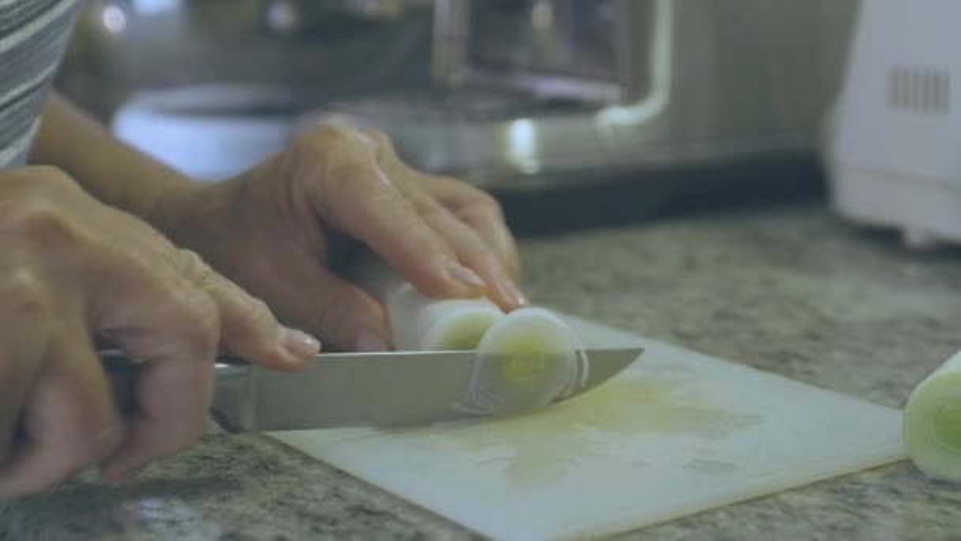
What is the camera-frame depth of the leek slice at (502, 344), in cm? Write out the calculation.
Edges: (353, 281), (587, 359)
True size parallel to the image plane ≈ 8.5 cm
Size in pixels = √((587 − 353)² + (359 − 281)²) = 247 px
Focal length ≈ 2200 px
Depth = focal length × true size / size in pixels = 2200 × 8.5 / 247 = 75.7 cm
